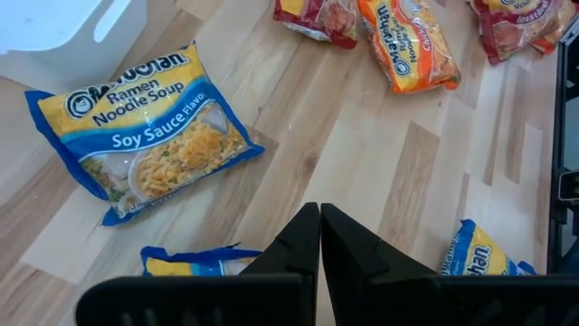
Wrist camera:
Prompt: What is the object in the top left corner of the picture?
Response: It is a white plastic bin or container, only partly in view.

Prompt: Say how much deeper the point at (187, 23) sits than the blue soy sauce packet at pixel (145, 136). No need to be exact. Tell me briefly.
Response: Something like 9 cm.

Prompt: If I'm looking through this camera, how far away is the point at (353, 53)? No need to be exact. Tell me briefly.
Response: Approximately 37 cm.

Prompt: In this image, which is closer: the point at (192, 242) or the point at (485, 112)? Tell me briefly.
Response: the point at (192, 242)

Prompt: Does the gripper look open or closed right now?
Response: The gripper looks closed, with its two black fingers meeting near the middle.

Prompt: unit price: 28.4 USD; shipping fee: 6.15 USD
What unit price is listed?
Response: 28.4 USD

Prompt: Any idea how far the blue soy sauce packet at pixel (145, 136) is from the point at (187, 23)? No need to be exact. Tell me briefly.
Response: I get 16 cm.

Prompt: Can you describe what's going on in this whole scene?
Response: Several packets of instant noodles in blue, yellow, red and orange wrappers are scattered on a light wood-patterned surface. A white plastic container sits in one corner, and a black gripper reaches in from the bottom edge.

